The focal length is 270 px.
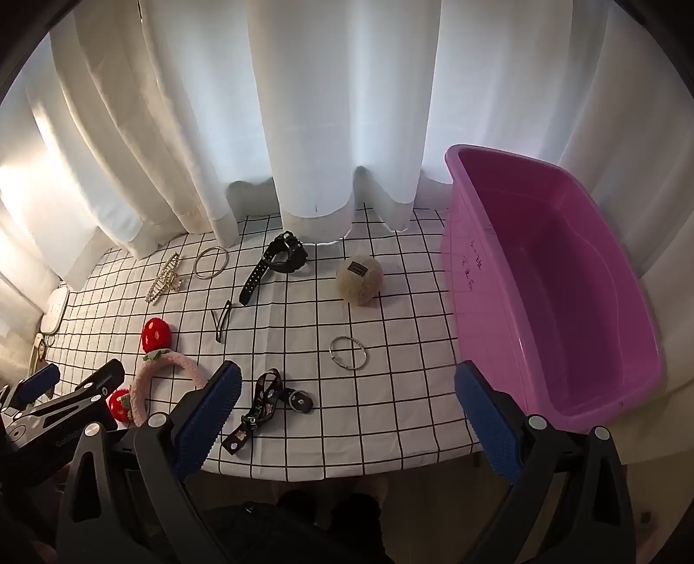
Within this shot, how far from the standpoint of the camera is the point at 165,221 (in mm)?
432

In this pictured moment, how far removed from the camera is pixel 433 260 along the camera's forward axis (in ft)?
1.435

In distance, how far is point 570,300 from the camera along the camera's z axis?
1.100ft

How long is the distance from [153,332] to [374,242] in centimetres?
40.4

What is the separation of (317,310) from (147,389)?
1.036 ft

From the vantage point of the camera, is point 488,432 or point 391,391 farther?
point 391,391

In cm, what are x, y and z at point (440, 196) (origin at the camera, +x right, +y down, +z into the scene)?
(17.8, -19.1, 47.1)

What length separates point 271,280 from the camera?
422mm

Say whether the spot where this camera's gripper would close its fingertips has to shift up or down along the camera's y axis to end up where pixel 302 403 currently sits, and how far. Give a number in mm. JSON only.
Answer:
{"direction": "down", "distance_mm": 103}

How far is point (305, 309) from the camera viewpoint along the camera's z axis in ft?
1.299

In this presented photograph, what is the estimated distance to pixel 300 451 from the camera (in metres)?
0.292

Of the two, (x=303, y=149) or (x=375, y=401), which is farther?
(x=375, y=401)

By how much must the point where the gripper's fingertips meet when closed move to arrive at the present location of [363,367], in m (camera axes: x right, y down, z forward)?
(0.018, 0.060, 0.223)

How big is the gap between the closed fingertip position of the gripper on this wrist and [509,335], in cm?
14.8

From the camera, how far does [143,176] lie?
328 millimetres

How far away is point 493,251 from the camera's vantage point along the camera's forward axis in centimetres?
21.0

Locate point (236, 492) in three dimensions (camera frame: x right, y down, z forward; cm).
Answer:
(-45.7, 80.0, 79.9)

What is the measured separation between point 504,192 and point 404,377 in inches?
12.82

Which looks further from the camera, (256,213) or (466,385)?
(256,213)

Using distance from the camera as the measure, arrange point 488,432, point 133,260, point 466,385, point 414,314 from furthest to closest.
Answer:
point 133,260
point 414,314
point 466,385
point 488,432

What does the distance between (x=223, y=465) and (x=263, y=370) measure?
0.150 metres

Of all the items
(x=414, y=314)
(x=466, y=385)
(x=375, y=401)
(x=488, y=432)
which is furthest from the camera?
(x=414, y=314)

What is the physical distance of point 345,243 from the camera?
1.501ft

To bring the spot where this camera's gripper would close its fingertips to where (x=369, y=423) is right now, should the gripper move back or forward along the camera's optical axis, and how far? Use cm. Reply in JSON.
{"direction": "forward", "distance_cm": 18.4}

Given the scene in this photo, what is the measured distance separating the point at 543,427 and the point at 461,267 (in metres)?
0.285

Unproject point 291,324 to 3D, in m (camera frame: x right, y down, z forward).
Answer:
(-0.084, 0.042, 0.384)

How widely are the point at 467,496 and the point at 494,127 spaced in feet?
4.041
